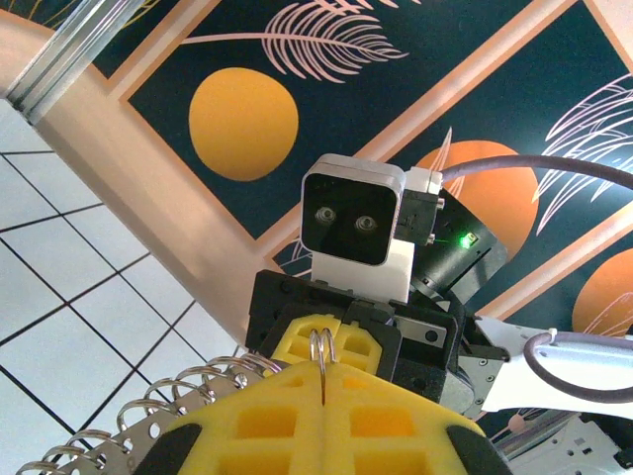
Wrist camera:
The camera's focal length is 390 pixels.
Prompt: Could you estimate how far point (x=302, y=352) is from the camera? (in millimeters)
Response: 154 mm

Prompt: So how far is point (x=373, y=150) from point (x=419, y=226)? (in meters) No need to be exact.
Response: 0.48 m

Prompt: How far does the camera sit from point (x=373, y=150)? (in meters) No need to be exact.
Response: 0.63 m

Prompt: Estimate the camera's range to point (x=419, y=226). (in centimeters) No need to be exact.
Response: 18 cm

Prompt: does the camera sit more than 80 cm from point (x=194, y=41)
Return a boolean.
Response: False

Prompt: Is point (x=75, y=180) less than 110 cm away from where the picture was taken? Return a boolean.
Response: True

